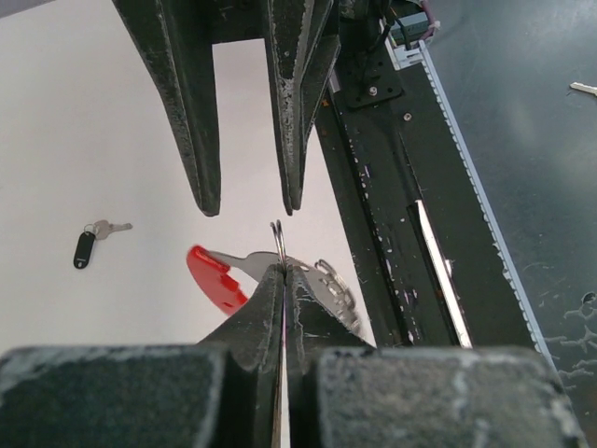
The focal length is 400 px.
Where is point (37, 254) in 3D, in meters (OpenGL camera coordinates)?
(-0.340, -0.040, -0.511)

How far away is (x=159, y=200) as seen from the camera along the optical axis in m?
0.510

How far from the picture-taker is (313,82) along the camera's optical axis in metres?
0.158

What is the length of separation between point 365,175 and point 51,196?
1.369ft

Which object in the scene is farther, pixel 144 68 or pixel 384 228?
pixel 144 68

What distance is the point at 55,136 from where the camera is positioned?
55.7 centimetres

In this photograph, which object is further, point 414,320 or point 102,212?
point 102,212

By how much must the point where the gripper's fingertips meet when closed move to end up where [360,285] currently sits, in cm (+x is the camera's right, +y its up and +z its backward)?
(7.5, -5.1, -30.8)

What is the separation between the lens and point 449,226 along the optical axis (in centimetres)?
44.9

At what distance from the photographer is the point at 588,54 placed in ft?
1.585

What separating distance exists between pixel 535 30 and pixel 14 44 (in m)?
0.750

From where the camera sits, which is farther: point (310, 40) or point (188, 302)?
point (188, 302)

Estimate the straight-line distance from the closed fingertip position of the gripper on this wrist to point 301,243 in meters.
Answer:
0.325

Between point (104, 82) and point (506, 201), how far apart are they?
1.820 ft

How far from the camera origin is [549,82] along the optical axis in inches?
18.88

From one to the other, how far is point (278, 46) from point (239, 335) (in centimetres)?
8.2

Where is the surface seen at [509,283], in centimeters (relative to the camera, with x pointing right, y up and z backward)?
(22.3, -6.3, -42.6)

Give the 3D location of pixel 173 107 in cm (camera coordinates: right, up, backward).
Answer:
(-3.9, 3.6, -12.3)

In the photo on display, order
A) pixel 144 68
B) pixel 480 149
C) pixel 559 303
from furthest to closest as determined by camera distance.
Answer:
pixel 144 68 > pixel 480 149 > pixel 559 303

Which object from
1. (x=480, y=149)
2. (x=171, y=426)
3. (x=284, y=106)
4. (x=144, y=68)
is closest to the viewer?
(x=171, y=426)

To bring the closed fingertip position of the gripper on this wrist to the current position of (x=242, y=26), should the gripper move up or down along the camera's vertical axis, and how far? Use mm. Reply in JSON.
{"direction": "up", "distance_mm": 99}

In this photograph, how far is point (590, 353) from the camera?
39.9 cm

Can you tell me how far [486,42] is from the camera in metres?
0.505

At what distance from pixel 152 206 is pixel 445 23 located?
44.6cm

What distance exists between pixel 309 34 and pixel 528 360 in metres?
0.107

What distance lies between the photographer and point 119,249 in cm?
49.8

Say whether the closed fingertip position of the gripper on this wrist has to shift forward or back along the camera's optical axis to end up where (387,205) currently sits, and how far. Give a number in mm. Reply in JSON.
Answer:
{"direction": "forward", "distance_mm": 318}
